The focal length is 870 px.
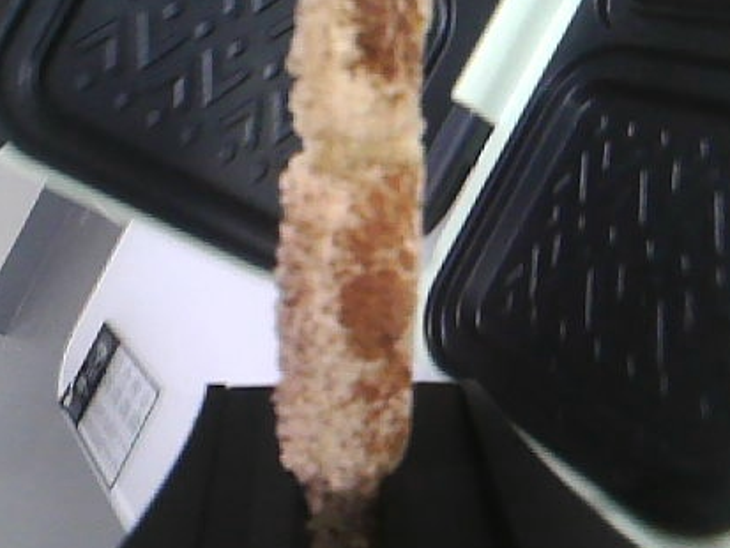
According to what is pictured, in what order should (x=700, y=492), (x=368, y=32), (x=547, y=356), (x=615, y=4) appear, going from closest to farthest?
(x=368, y=32), (x=700, y=492), (x=547, y=356), (x=615, y=4)

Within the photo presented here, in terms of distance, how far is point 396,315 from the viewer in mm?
88

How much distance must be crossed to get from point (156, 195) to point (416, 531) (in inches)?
8.72

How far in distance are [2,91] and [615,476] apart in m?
0.212

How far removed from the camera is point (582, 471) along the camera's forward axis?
0.833 ft

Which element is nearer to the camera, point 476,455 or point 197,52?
point 476,455

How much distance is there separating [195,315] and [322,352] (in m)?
0.485

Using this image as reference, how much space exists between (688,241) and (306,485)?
19.2 centimetres

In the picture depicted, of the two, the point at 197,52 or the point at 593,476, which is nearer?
the point at 593,476

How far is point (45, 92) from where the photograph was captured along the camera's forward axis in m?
0.268

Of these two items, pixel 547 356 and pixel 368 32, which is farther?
pixel 547 356

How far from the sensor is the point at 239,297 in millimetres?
530

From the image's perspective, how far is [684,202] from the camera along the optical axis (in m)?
0.260

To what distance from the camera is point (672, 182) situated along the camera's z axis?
26.6 cm

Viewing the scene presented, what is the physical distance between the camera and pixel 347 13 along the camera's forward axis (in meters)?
0.082

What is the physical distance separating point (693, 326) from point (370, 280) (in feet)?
0.597

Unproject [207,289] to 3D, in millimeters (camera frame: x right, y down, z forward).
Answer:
(-102, 10, 563)

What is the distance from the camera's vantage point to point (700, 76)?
272 mm

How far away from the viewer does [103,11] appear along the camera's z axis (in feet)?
0.885

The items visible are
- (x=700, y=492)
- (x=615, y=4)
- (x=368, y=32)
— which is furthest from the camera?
(x=615, y=4)

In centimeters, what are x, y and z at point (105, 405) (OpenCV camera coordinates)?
(-18.1, 9.2, 61.0)

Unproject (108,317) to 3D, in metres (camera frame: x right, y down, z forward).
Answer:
(-0.194, 0.033, 0.655)
